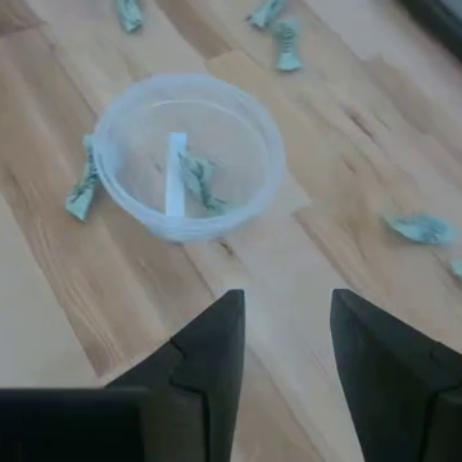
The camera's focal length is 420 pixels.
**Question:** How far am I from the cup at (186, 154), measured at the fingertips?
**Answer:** Around 19.6 centimeters to the cup at (186, 154).

